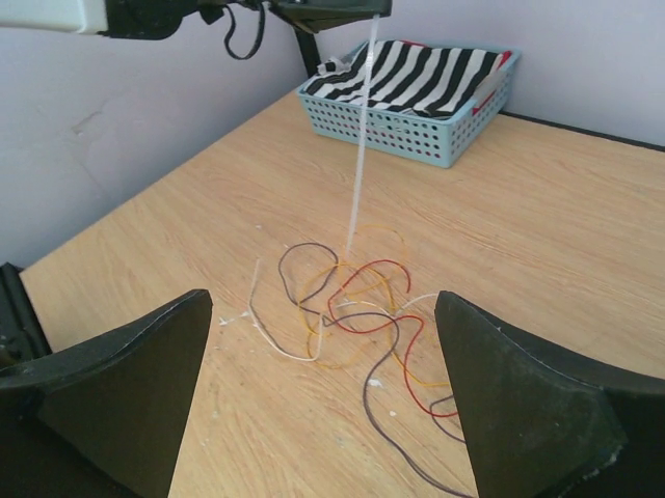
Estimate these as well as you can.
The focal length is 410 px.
Q: Would you say the basket at (x=436, y=140) sits under 90 centimetres away from the camera? Reply YES or NO.
A: YES
Q: Camera distance of the spot at (x=211, y=343)? No need to be exact. Write numbers in words.
A: forty-eight centimetres
Q: Tell which is farther away: the spot at (x=638, y=227) or the spot at (x=47, y=305).
A: the spot at (x=47, y=305)
